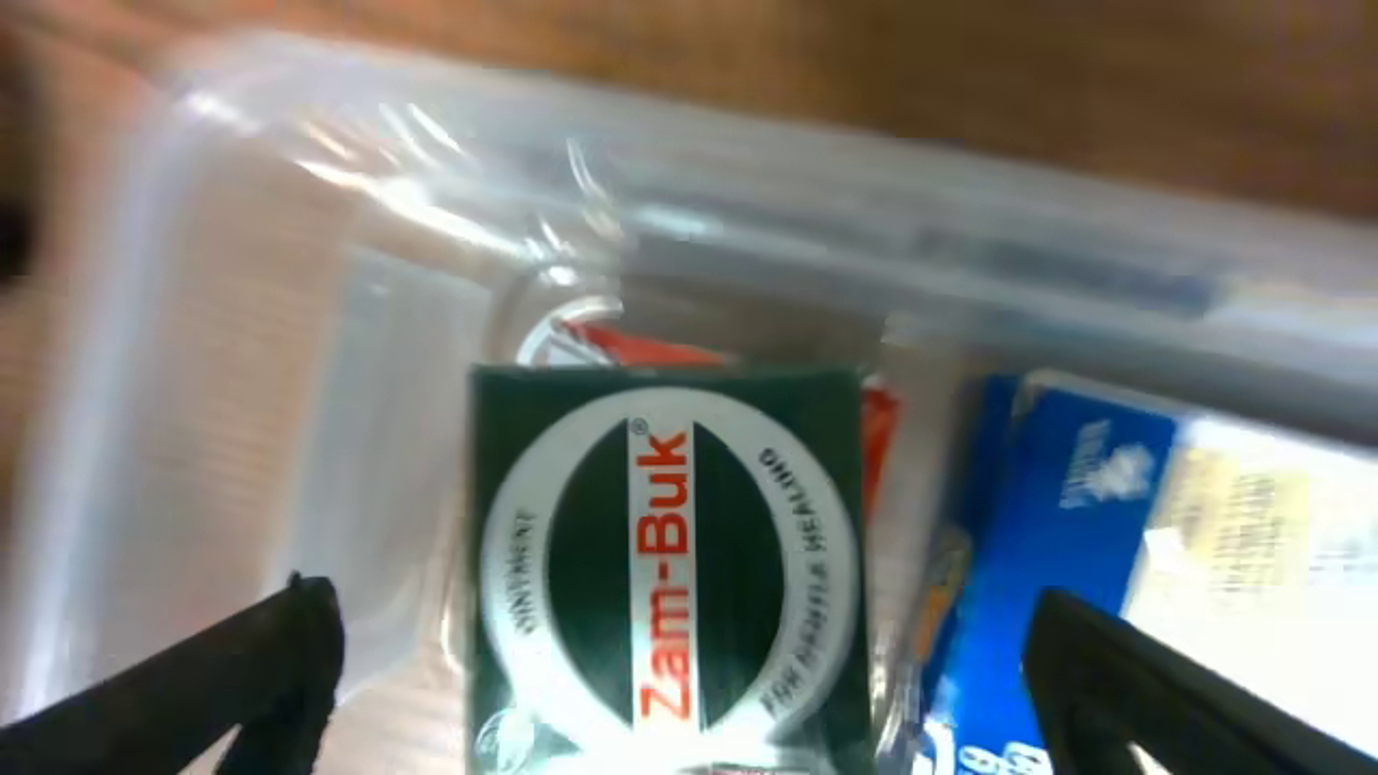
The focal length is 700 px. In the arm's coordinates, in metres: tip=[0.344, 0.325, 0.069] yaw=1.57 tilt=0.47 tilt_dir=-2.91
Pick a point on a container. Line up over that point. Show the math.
Container: at (384, 207)
Spot straight below the gripper: (686, 627)
Offset right in the picture ~ -0.088 m
Offset up in the picture ~ 0.083 m
Picture right, in the arm's axes = (cos(yaw), sin(yaw)) = (cos(1.57), sin(1.57)) = (0.001, 1.000)
Picture up, in the arm's axes = (-sin(yaw), cos(yaw)) = (-1.000, 0.001)
Move = offset right * picture right + offset up * picture up = -0.088 * (0.001, 1.000) + 0.083 * (-1.000, 0.001) = (-0.083, -0.088) m
Goal = tip + move = (0.344, 0.325) + (-0.083, -0.088) = (0.261, 0.237) m
Length of the move = sqrt((-0.083)**2 + (-0.088)**2) = 0.121 m
Lined up before moving (within 0.02 m)? 0.121 >= 0.02, so no
